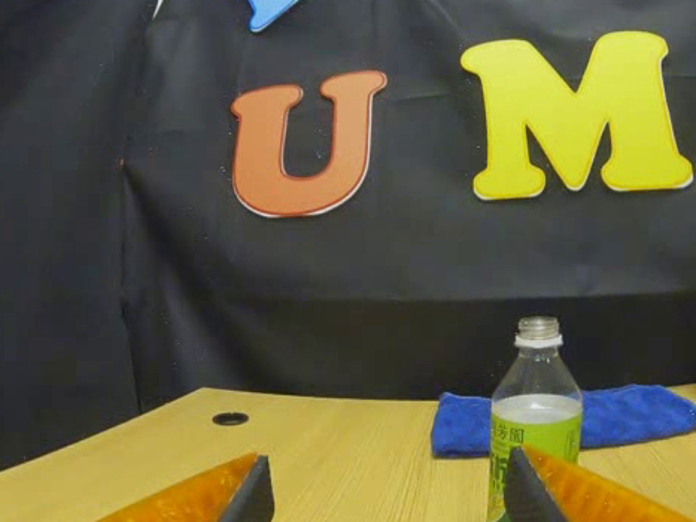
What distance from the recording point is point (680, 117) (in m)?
0.540

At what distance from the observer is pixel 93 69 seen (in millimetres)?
841

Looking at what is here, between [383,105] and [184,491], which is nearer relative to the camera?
[184,491]

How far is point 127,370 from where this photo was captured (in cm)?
82.3

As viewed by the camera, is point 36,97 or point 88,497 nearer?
point 88,497

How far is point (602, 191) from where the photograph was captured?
0.577 m

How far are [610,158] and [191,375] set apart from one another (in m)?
0.805

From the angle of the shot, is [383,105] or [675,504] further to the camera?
[383,105]

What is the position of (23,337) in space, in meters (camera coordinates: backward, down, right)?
(-0.676, 0.147, -0.565)

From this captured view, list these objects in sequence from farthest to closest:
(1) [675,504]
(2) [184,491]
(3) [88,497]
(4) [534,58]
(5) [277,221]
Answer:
(5) [277,221], (4) [534,58], (3) [88,497], (1) [675,504], (2) [184,491]

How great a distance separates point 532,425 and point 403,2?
0.819 m

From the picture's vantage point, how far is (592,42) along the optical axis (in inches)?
23.22

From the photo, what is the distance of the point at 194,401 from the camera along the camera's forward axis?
671 millimetres

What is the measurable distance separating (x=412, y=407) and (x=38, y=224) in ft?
2.372

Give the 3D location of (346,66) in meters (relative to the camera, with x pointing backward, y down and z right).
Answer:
(-0.778, -0.390, -0.008)

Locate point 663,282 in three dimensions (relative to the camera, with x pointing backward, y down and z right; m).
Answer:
(-0.540, 0.033, 0.424)

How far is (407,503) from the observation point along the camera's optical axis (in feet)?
1.165

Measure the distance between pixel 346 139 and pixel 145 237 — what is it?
0.441 m

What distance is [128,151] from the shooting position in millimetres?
905

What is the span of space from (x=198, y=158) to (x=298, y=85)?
243 mm

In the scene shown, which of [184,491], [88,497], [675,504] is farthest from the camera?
[88,497]

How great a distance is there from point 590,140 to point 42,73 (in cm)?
100.3

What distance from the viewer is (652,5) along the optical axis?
0.556 m
